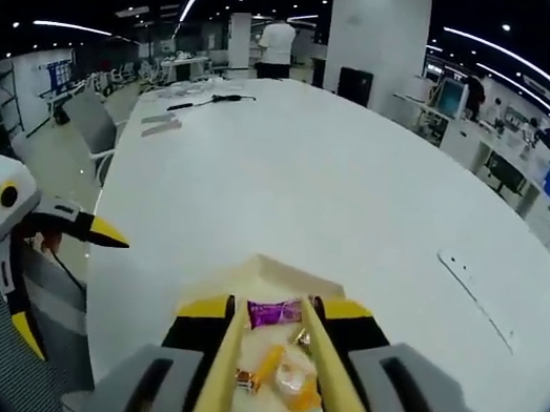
(1) How far does the camera sit from pixel (380, 48)? Reply in plain English.
Solution: From the viewpoint of this photo, pixel (380, 48) is 193.7 cm away.
(2) How far does the camera sit from pixel (243, 267)? Reply in plain English.
Solution: The picture puts pixel (243, 267) at a depth of 27.2 cm.
(3) Range to pixel (323, 71)? Reply in plain English.
Solution: Measured from the camera, pixel (323, 71) is 297.0 cm away.
(4) From this vantage point, how far off is pixel (335, 176)? Reply in plain English.
Solution: From where the picture was taken, pixel (335, 176) is about 50.0 cm away.
(5) what is distance of pixel (385, 32) to the camera
Reply in plain English.
Solution: Looking through the camera, pixel (385, 32) is about 176.6 cm away.
